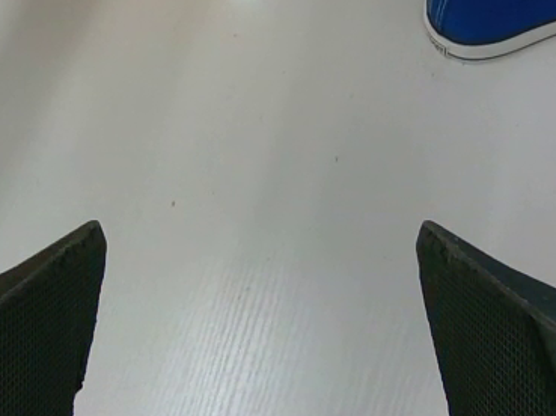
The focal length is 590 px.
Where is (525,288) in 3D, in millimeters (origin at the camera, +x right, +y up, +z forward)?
(42, -13, 101)

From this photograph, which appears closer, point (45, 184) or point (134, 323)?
point (134, 323)

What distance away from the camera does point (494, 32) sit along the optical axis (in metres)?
0.365

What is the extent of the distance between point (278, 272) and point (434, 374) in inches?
4.44

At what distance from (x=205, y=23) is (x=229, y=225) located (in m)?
0.166

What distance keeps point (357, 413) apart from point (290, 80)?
226 mm

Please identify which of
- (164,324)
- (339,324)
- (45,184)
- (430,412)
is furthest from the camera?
(45,184)

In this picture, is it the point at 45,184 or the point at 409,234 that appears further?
the point at 45,184

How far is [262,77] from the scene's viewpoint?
1.408 feet

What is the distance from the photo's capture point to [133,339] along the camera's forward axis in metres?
0.403

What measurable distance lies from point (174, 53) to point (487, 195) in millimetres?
255

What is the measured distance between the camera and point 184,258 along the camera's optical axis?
409mm

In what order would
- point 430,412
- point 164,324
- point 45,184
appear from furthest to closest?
point 45,184 > point 164,324 > point 430,412

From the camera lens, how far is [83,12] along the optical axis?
488 millimetres

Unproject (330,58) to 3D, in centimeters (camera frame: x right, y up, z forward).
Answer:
(3.8, 10.9, 41.9)

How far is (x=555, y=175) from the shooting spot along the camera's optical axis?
1.189 ft

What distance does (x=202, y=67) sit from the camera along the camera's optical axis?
44.4 cm

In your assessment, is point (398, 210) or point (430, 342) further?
point (398, 210)

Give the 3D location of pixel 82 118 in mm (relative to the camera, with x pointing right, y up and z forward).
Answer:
(-156, 71, 460)

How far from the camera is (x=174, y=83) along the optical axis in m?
0.447

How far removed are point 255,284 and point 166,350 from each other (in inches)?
2.89

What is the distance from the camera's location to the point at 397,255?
0.374m

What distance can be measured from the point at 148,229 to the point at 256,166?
90 millimetres
